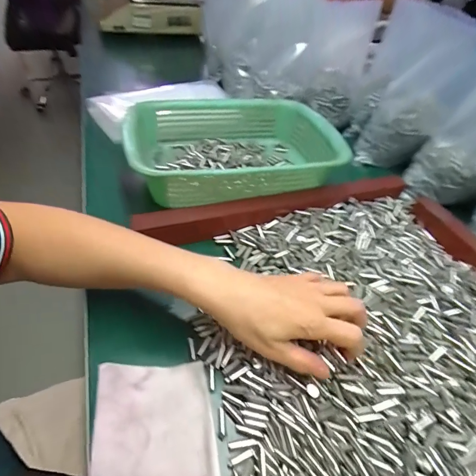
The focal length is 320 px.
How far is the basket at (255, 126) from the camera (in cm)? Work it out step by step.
Endpoints: (125, 158), (349, 146)
True span: about 35.4 cm
Span in pixels = sqrt((349 - 125)^2 + (158 - 146)^2) = 224 px
Distance from the camera = focal length * true span / span in pixels = 320 * 35.4 / 224 = 50.6 cm
